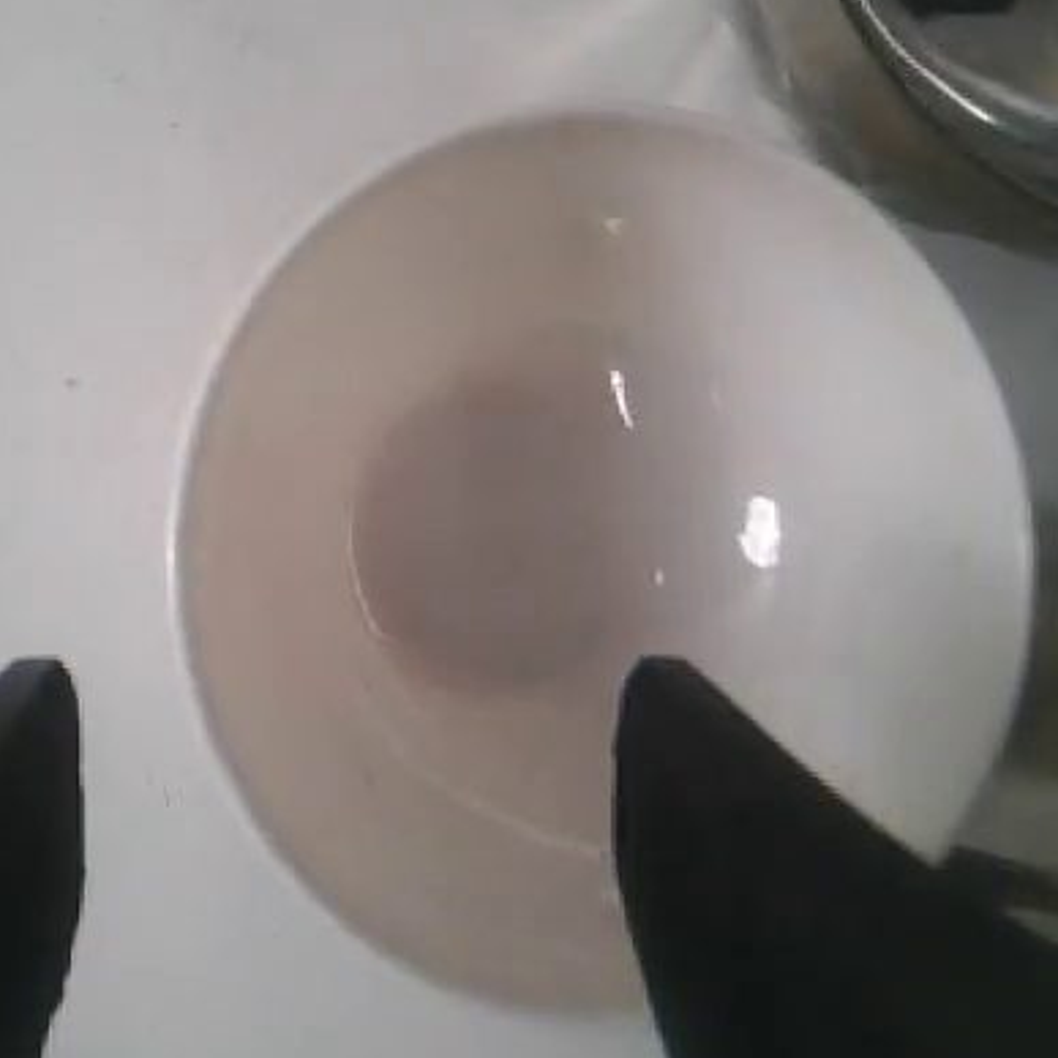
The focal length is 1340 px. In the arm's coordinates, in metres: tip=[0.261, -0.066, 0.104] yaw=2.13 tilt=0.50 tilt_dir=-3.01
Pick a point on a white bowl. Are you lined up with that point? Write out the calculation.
White bowl: pixel (606, 391)
Going straight down, the gripper lands at: (220, 660)
Gap right in the picture ≈ 0.064 m
Gap up in the picture ≈ 0.042 m
Picture right, in the arm's axes = (cos(yaw), sin(yaw)) = (cos(2.13), sin(2.13)) = (-0.531, 0.848)
Picture up, in the arm's axes = (-sin(yaw), cos(yaw)) = (-0.848, -0.531)
Move = gap right · picture right + gap up · picture up = 0.064 · (-0.531, 0.848) + 0.042 · (-0.848, -0.531) = (-0.070, 0.032) m
Target = tip + move = (0.261, -0.066) + (-0.070, 0.032) = (0.191, -0.034) m
Distance to move = √((-0.070)² + 0.032²) = 0.077 m
Lined up (within 0.02 m)? 0.077 ≥ 0.02, so no
